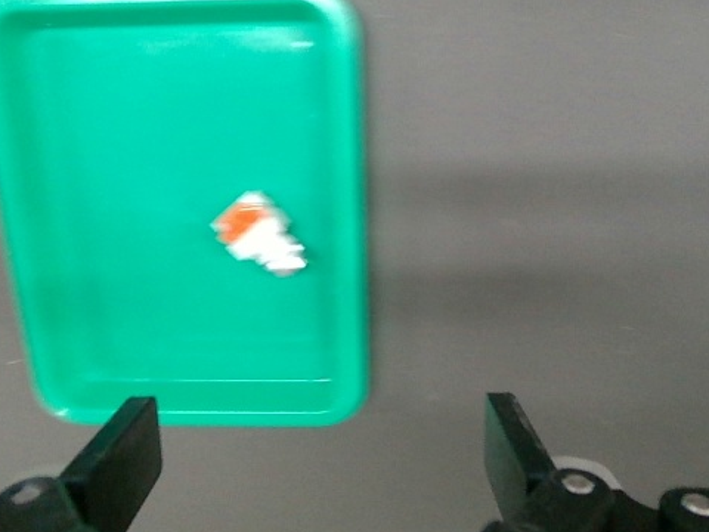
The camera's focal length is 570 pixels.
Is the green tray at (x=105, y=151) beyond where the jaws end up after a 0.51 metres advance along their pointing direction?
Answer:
no
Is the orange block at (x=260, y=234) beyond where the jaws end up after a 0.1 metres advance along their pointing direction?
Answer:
yes
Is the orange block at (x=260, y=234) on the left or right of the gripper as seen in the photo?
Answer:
left
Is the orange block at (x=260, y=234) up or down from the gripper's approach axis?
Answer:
up
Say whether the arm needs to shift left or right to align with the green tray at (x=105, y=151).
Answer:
left
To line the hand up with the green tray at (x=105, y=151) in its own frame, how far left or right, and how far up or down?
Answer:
0.182 metres to the left, then 0.088 metres up
